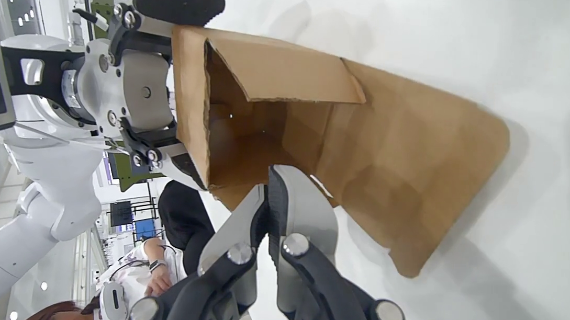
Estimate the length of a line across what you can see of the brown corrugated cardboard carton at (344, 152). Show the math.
Real span ≈ 17.6 cm
Endpoints: (175, 88), (470, 201)
Apparent span = √((470 − 175)² + (201 − 88)²) = 316 px
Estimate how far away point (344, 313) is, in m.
0.067
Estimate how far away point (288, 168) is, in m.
0.110
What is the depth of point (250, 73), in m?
0.111
